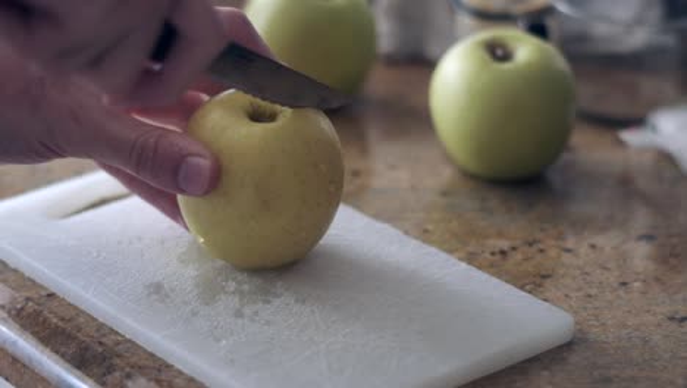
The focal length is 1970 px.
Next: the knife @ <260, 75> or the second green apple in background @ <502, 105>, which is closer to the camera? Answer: the knife
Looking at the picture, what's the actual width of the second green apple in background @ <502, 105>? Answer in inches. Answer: 2.9 inches
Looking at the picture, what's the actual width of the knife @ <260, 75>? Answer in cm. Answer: 1.7 centimetres
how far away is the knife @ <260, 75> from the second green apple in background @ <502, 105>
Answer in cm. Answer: 18.7 centimetres
